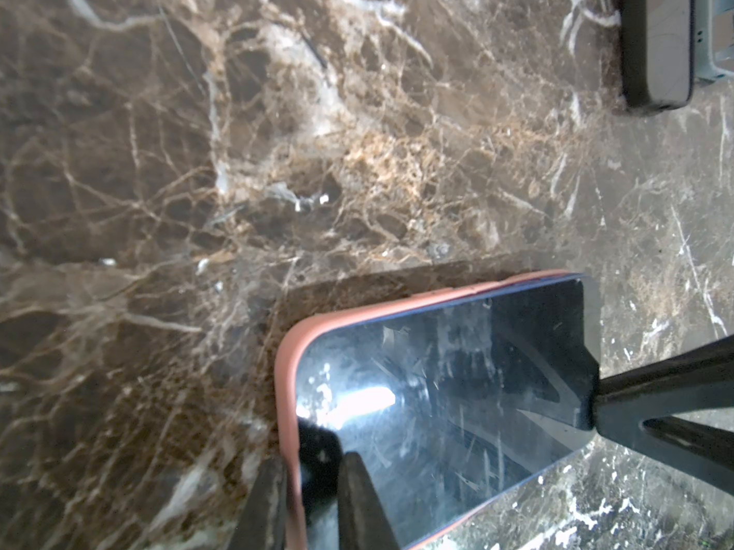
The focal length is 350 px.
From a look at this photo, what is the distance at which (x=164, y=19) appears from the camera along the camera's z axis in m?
0.08

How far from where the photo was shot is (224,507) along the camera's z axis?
87 mm

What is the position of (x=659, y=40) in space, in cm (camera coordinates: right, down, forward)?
(15.9, -12.2, 22.4)

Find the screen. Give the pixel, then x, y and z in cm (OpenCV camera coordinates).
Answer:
(437, 408), at (2.1, 3.9, 11.5)

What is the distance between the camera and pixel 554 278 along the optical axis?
6.03 inches

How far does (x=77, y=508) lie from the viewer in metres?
0.07

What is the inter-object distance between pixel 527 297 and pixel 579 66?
126 millimetres

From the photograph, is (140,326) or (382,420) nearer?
(140,326)

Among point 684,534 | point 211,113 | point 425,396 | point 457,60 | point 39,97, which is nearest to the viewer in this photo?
point 39,97

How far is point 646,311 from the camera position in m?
0.25

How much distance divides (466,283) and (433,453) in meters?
0.06

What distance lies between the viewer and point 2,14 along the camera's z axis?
58 millimetres

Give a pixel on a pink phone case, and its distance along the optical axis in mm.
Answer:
(284, 397), 86 mm

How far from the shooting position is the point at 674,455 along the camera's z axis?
0.15m

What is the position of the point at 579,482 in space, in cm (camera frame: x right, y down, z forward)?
(10.9, 10.2, 20.3)

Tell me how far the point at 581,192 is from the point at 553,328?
8.3cm

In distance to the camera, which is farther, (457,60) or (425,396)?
(457,60)

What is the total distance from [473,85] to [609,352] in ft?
0.54

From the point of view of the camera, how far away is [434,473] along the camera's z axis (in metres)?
0.12
